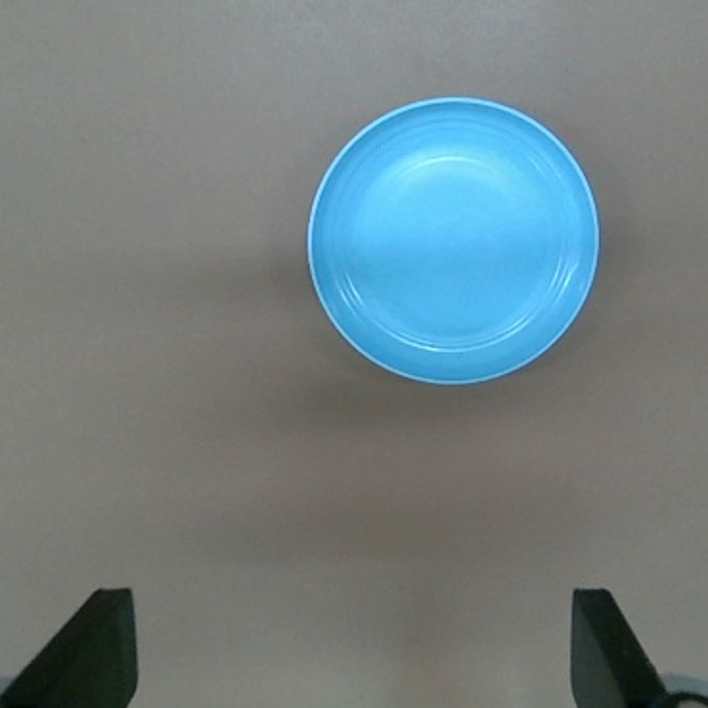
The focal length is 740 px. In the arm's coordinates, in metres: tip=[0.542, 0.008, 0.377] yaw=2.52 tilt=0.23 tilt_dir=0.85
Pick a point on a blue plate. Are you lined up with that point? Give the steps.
Blue plate: pixel (456, 240)
Going straight down, the gripper lands at: (398, 247)
Error right in the picture ≈ 0.041 m
Error up in the picture ≈ 0.004 m
Picture right, in the arm's axes = (cos(yaw), sin(yaw)) = (cos(2.52), sin(2.52)) = (-0.813, 0.582)
Picture up, in the arm's axes = (-sin(yaw), cos(yaw)) = (-0.582, -0.813)
Move = error right × picture right + error up × picture up = 0.041 × (-0.813, 0.582) + 0.004 × (-0.582, -0.813) = (-0.036, 0.021) m
Goal = tip + move = (0.542, 0.008) + (-0.036, 0.021) = (0.506, 0.029) m
Length of the move = √((-0.036)² + 0.021²) = 0.042 m
Lined up (within 0.02 m)? 0.042 ≥ 0.02, so no
